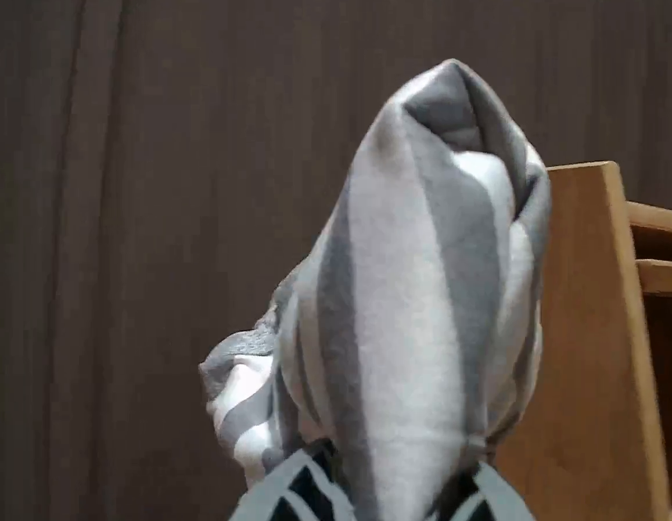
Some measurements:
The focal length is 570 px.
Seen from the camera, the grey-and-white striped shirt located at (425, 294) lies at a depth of 3.9 inches.
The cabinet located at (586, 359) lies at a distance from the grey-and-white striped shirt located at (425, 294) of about 10.2 inches.
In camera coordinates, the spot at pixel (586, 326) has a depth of 12.6 inches.
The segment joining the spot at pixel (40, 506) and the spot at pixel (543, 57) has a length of 55.6 inches.
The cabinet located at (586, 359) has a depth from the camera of 12.5 inches.
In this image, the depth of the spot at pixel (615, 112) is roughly 53.7 inches.
